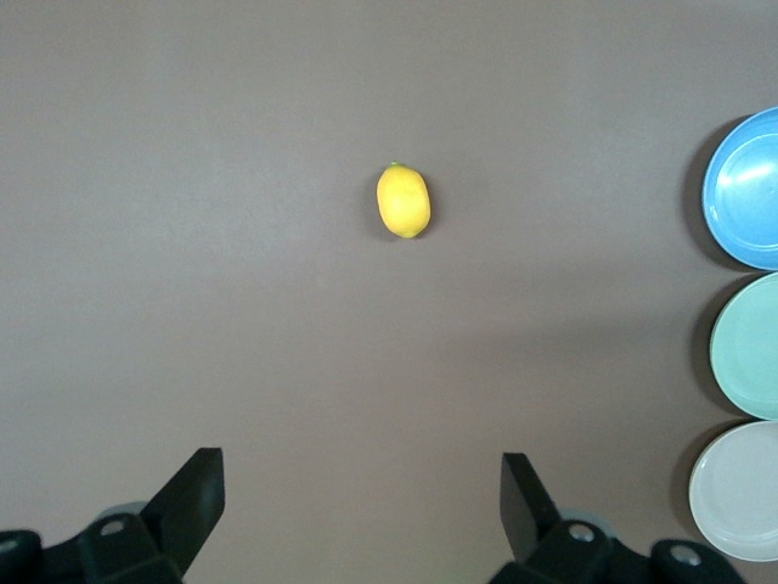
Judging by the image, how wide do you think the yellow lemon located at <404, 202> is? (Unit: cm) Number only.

6.4

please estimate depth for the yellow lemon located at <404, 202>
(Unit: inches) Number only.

21.8

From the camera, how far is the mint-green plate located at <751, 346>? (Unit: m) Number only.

0.609

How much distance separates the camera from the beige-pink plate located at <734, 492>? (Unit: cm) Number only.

63.6

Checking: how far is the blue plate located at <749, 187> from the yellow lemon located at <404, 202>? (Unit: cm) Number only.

43.8

